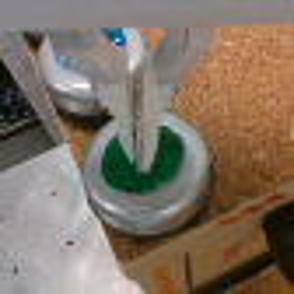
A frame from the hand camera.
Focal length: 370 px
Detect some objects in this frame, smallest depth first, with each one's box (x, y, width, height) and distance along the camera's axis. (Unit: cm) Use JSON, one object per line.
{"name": "round silver button", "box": [84, 112, 126, 122], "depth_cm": 17.5}
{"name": "cardboard box", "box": [60, 24, 234, 270], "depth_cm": 23.8}
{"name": "black plastic object", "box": [262, 203, 32, 81], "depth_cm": 25.7}
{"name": "perforated metal plate", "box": [0, 144, 144, 150], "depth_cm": 65.3}
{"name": "black keyboard", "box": [0, 63, 38, 73], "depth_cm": 171.8}

